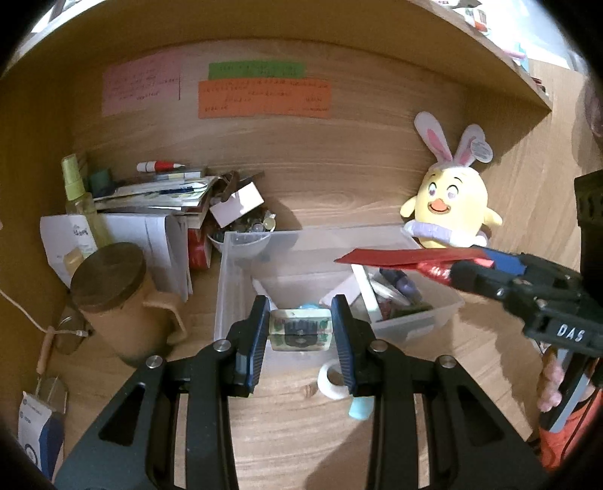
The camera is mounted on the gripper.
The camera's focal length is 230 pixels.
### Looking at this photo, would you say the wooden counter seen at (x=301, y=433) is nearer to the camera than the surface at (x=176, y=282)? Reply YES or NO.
YES.

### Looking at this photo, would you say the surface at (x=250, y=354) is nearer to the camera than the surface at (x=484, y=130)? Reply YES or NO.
YES.

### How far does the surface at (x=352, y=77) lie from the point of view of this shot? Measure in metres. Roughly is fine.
About 0.30 metres.

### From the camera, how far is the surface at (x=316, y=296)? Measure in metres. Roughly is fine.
About 0.31 metres.

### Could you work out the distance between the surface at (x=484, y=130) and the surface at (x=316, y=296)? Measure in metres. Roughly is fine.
About 0.47 metres.

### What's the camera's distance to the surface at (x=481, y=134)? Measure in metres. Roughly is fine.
About 0.32 metres.

